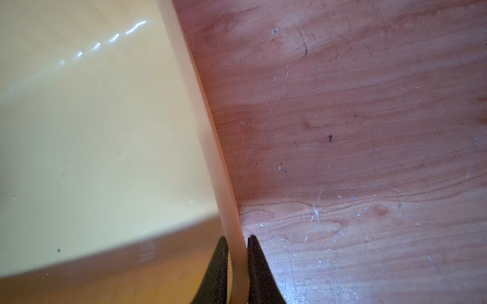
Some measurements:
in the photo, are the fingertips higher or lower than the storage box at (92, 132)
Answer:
In the photo, the fingertips appear lower than the storage box at (92, 132).
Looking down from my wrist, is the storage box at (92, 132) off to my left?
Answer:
yep
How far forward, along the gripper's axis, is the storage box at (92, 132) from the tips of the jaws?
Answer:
The storage box at (92, 132): 3 in.
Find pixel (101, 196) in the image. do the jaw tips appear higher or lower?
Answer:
In the image, the jaw tips appear lower than pixel (101, 196).
